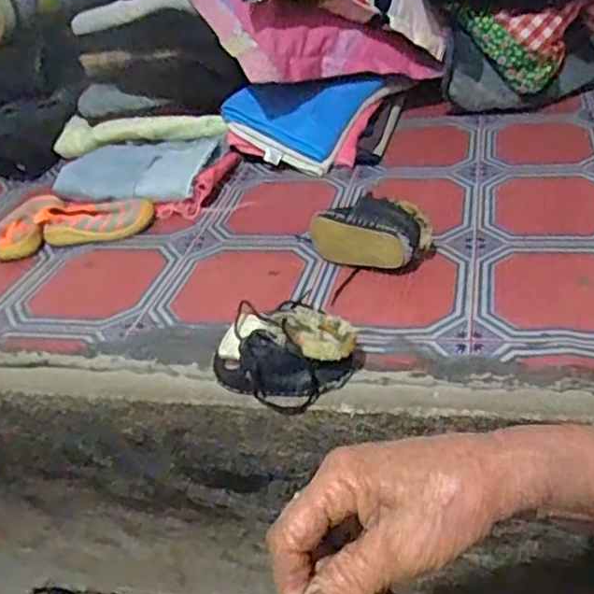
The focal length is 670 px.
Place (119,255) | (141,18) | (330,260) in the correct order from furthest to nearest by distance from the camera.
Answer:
(141,18), (119,255), (330,260)

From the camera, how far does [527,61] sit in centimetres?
89.6

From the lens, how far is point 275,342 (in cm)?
56.6

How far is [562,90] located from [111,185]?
672 millimetres

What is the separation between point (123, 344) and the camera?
679mm

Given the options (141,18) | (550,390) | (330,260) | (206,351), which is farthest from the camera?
(141,18)

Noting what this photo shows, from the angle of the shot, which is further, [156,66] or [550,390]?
[156,66]

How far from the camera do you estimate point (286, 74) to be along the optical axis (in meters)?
0.854

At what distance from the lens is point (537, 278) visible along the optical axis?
0.653 meters

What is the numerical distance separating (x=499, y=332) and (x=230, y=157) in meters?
0.520

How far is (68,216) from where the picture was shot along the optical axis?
0.874 meters

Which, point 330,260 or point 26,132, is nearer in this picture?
point 330,260

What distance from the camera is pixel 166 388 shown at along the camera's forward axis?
623mm

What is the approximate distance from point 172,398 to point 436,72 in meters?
0.636

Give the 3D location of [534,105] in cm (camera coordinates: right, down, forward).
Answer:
(36.0, -29.1, 96.2)

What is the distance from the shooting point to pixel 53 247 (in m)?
0.858

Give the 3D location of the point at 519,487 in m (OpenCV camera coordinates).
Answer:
(0.103, 0.088, 0.309)

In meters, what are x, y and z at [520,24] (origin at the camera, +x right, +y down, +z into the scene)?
(0.309, -0.377, 0.870)

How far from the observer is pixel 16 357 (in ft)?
2.254

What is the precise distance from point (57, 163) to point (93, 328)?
0.480 m

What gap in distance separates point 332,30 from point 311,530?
0.750 metres

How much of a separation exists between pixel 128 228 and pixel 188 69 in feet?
0.896
